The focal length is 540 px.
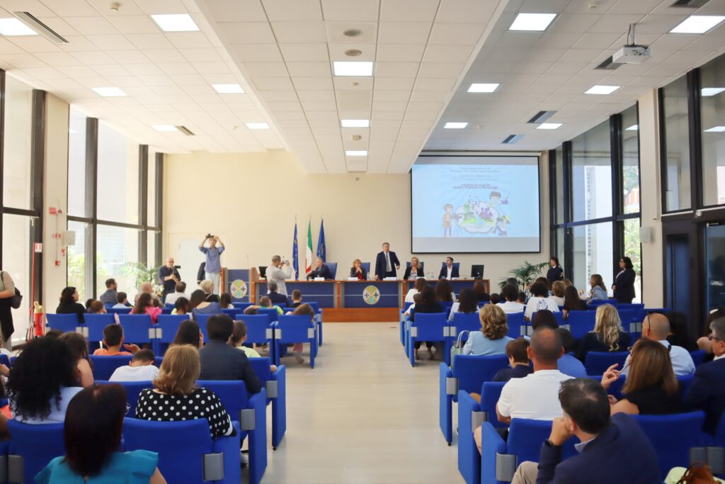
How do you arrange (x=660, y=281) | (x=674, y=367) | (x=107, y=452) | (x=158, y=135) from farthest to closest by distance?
(x=158, y=135)
(x=660, y=281)
(x=674, y=367)
(x=107, y=452)

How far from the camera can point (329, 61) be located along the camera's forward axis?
7.36 m

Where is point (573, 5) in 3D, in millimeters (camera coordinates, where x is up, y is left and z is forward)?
(2918, -2608, 6680)

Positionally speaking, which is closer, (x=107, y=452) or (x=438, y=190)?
(x=107, y=452)

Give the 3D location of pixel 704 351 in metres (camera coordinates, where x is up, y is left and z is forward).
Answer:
(-0.86, -2.71, 4.29)

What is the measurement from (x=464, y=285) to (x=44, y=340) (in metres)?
11.0

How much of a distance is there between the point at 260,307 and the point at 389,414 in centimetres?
347

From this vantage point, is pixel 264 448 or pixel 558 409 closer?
pixel 558 409

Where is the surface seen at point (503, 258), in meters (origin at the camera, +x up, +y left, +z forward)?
(-0.49, -4.23, 16.28)

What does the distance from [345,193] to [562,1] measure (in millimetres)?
10475

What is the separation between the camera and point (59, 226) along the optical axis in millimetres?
10898

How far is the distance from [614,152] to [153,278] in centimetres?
1229

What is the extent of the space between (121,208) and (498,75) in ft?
33.7

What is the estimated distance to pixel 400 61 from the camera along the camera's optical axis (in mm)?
7340

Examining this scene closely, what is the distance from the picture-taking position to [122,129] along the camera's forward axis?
1324 centimetres

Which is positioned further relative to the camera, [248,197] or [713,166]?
[248,197]

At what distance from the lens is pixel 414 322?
24.6 ft

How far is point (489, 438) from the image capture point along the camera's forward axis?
2.95m

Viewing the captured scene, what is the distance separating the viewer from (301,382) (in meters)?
6.82

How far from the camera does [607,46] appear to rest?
26.2 ft

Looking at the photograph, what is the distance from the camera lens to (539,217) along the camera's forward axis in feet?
53.1

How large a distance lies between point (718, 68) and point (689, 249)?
301 cm

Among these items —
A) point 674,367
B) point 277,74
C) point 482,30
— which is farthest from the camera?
point 277,74
